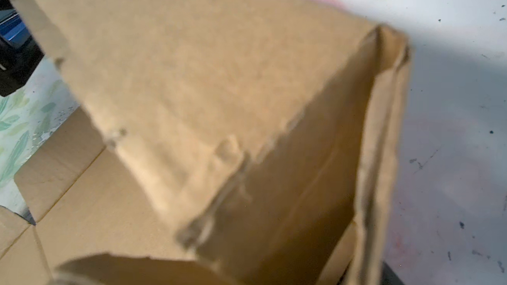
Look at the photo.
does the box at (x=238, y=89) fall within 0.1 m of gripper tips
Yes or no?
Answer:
Yes.
